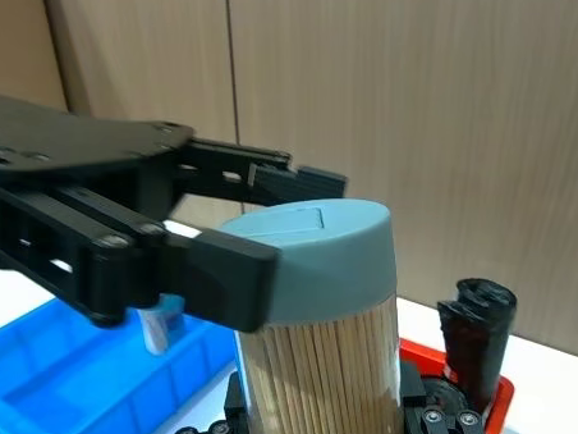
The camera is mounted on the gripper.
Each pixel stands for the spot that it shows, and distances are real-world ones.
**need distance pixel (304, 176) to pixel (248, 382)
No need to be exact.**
About 9 centimetres.

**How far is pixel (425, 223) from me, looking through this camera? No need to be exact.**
About 60 centimetres.

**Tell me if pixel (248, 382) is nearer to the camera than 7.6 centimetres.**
No.

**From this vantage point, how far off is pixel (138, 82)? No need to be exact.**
About 80 centimetres.

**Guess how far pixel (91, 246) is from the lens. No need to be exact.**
About 11 centimetres.

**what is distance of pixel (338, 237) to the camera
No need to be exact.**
About 11 centimetres.

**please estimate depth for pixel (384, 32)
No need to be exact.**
About 54 centimetres.

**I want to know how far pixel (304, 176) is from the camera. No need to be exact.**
About 19 centimetres.

